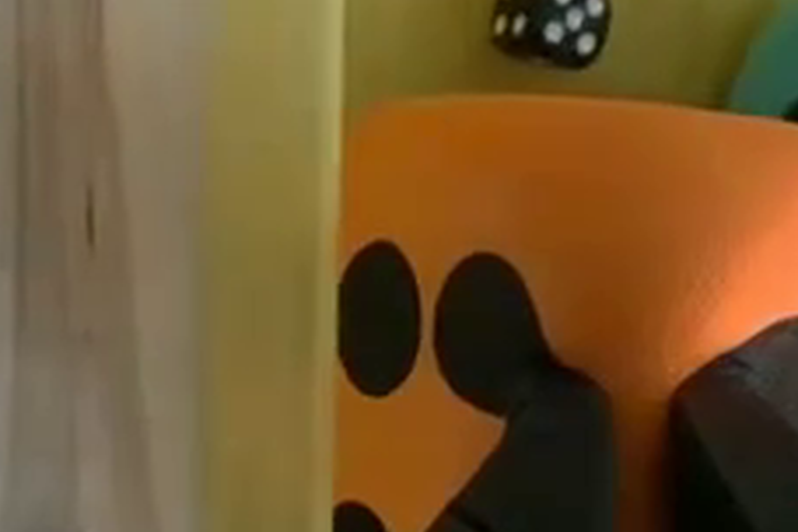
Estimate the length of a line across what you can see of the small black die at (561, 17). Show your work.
Actual size ≈ 1.7 cm
Edges: (499, 2), (608, 29)
Size in the image = √((608 - 499)² + (29 - 2)²) = 112 px
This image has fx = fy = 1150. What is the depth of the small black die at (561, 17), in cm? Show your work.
Depth = focal length · actual size / size in the image = 1150 · 1.7 / 112 = 17.5 cm
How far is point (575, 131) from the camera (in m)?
0.11
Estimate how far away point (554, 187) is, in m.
0.11
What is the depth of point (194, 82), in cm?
16.4
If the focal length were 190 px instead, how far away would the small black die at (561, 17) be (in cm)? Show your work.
Depth = focal length · actual size / size in the image = 190 · 1.7 / 112 = 2.9 cm
